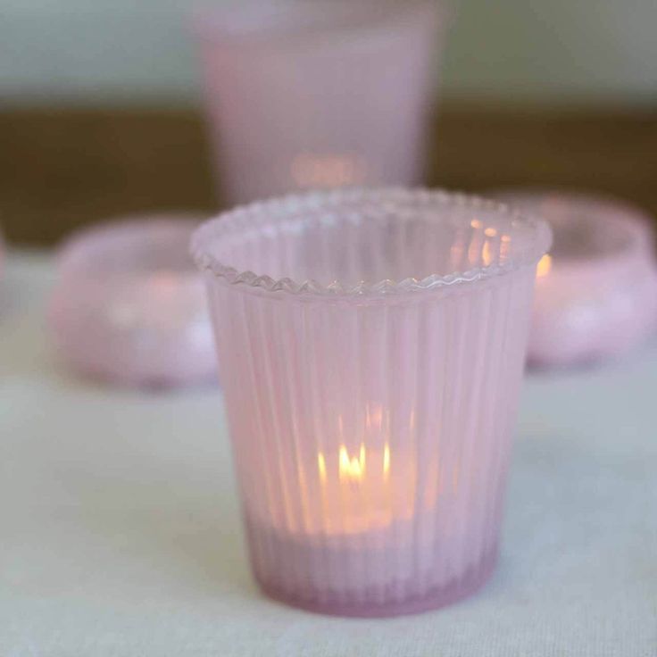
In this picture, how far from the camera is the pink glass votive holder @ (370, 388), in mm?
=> roughly 376 mm
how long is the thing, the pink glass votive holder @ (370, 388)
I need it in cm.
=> roughly 9 cm
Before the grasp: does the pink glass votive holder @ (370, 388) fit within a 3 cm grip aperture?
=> nope
